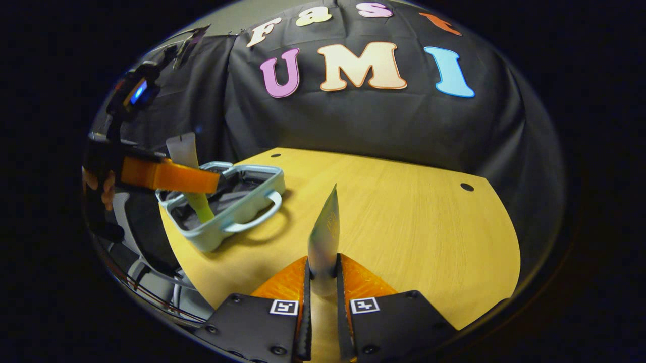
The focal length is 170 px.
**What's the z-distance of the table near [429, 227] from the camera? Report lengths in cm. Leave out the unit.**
29.7

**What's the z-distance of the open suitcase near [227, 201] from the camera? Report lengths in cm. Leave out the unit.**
42.8

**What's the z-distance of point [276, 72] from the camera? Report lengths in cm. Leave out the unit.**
62.2

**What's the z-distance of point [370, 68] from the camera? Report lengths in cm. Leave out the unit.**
47.9

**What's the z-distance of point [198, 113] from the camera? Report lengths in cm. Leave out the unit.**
67.1

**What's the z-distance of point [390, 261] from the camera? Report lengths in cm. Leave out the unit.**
23.9

